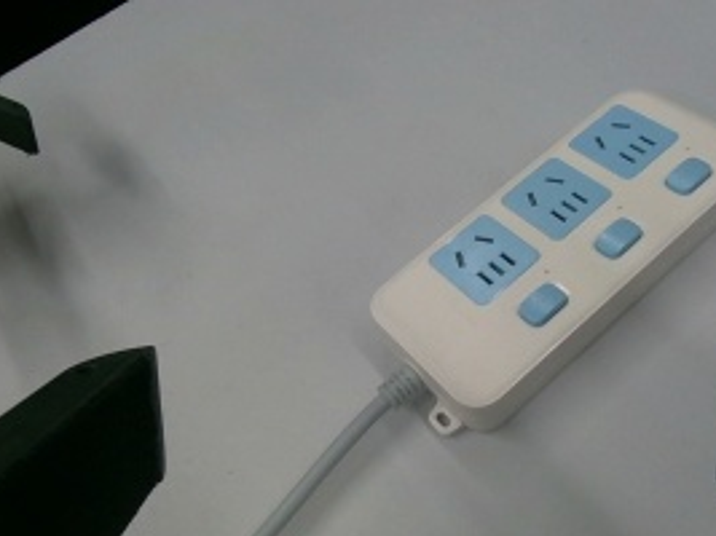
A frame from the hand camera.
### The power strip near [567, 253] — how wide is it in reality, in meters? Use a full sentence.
Side to side, the width of the power strip near [567, 253] is about 0.073 m.

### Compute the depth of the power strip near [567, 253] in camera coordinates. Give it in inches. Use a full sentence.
The distance between the lens and the power strip near [567, 253] is 9.2 in.

